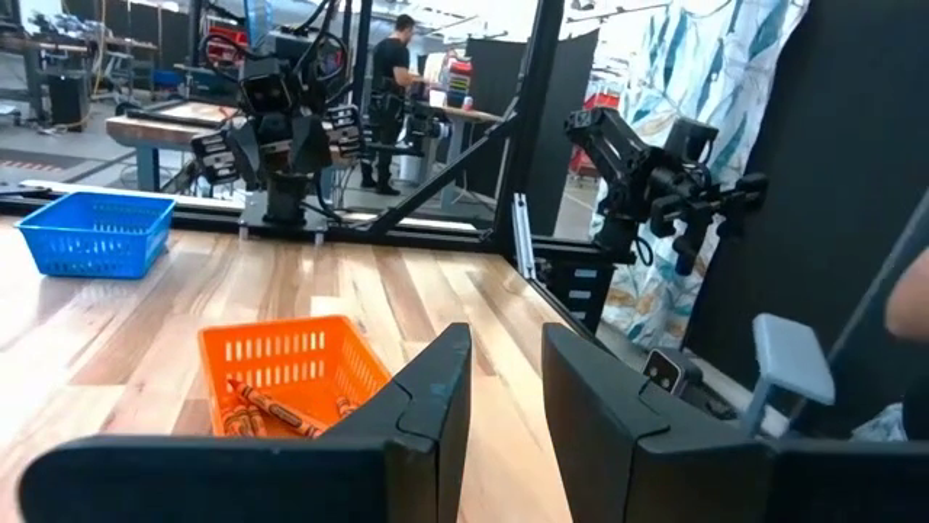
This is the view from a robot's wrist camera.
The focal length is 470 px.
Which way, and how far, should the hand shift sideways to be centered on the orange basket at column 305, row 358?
left 14.4 cm
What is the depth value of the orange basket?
38.6 cm
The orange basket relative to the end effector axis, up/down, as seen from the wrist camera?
down 14.8 cm
